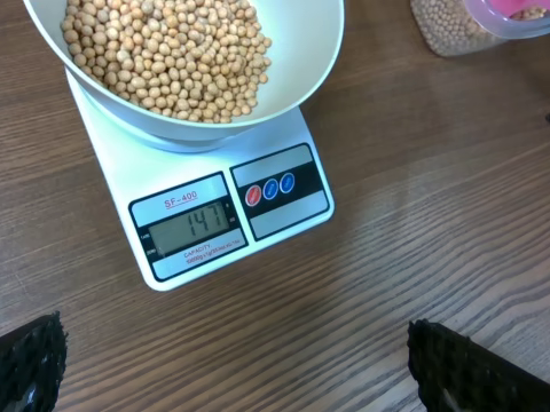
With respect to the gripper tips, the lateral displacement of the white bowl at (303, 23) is 37 mm to the right.
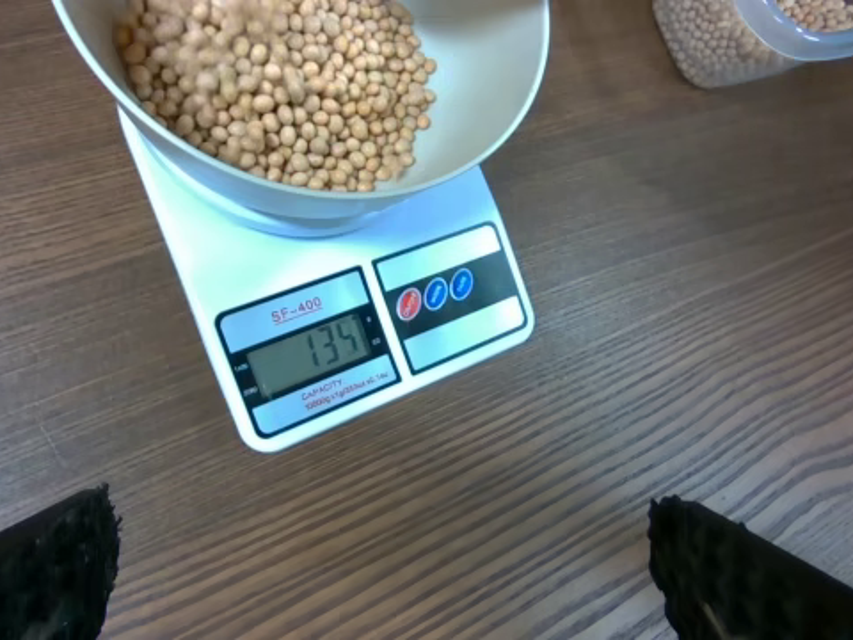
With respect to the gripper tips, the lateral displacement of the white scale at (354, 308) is 19 mm to the left.
